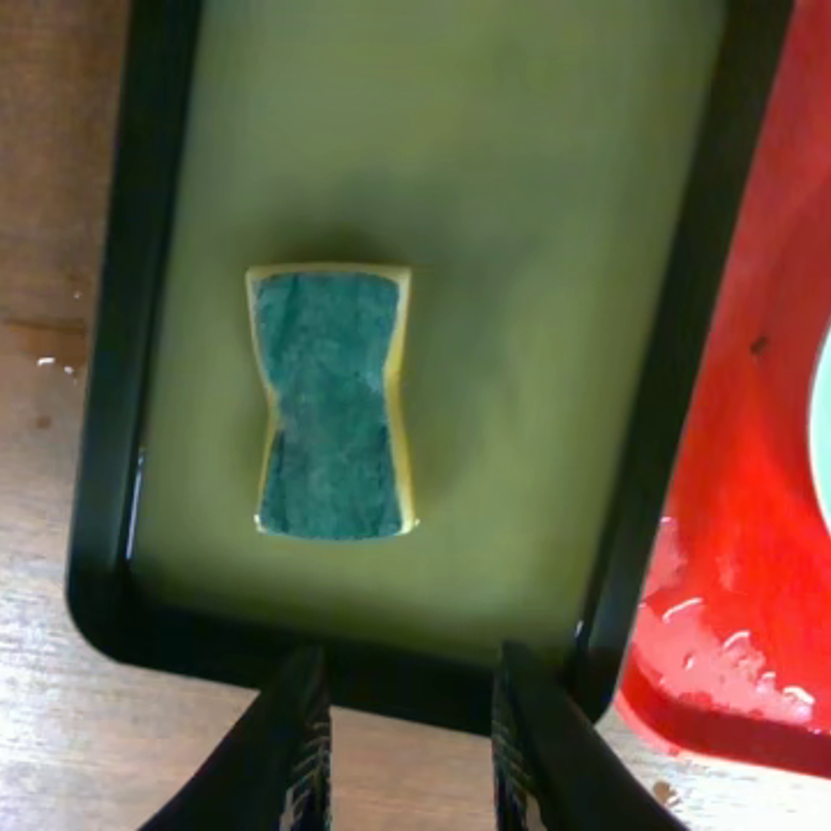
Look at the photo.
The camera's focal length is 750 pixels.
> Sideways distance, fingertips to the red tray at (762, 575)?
right 128 millimetres
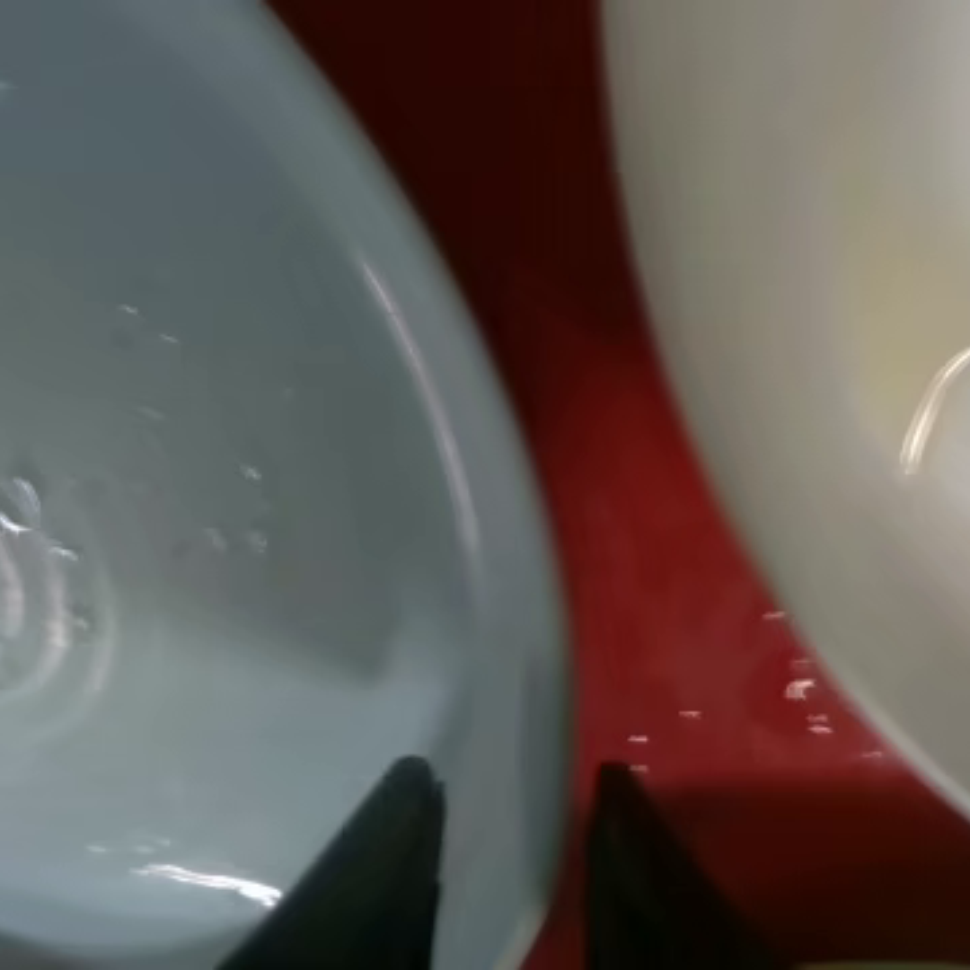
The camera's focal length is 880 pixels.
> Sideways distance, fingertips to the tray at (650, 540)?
right 16 millimetres
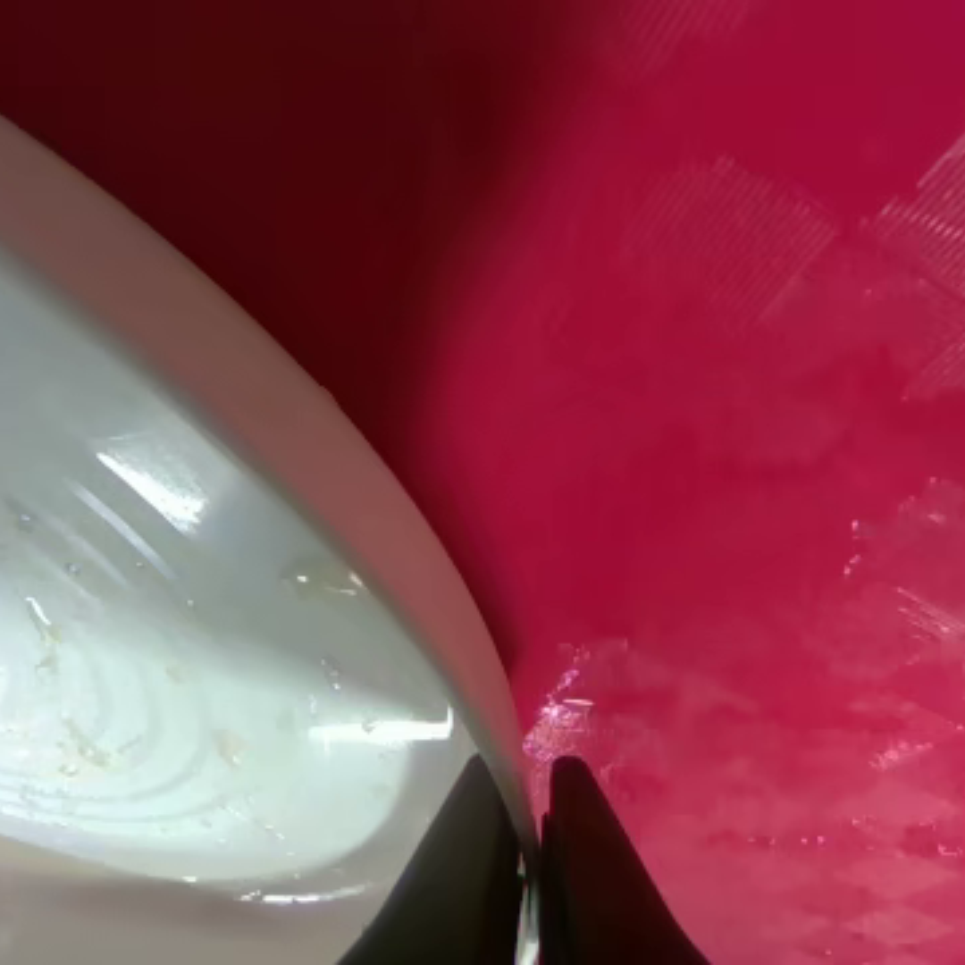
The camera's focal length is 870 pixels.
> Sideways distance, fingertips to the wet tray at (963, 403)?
right 36 millimetres
